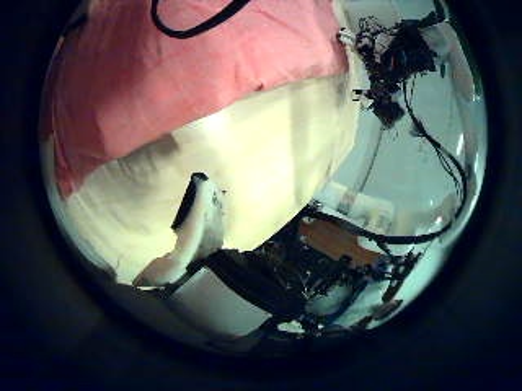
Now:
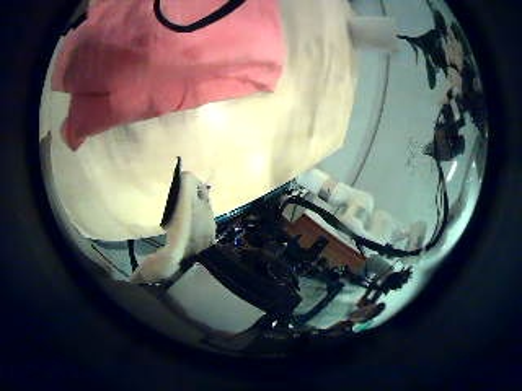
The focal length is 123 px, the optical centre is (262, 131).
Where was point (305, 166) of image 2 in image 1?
[321, 184]
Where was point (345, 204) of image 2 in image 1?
[366, 217]
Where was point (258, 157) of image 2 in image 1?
[270, 204]
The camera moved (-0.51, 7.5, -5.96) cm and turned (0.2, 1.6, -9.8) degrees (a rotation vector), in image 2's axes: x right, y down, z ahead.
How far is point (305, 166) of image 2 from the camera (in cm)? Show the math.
Match in image 1: (321, 184)
Lens distortion: too large to triangulate
Estimated depth ≈ 42.1 cm
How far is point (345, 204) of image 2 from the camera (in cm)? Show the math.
Match in image 1: (366, 217)
Lens distortion: too large to triangulate
Estimated depth ≈ 32.6 cm
